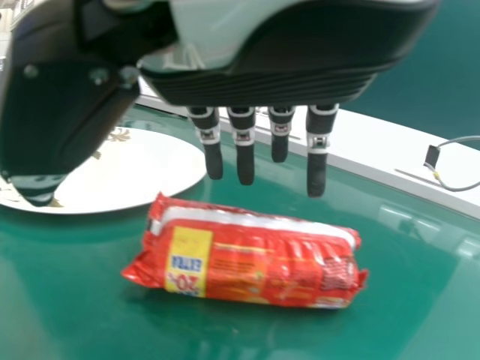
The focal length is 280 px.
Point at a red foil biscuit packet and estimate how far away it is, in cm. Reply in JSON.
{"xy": [207, 250], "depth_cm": 15.1}
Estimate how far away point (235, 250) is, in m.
0.15
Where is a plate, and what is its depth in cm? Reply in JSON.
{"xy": [137, 164], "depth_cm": 35.2}
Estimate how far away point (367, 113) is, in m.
0.51
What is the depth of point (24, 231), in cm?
18.5
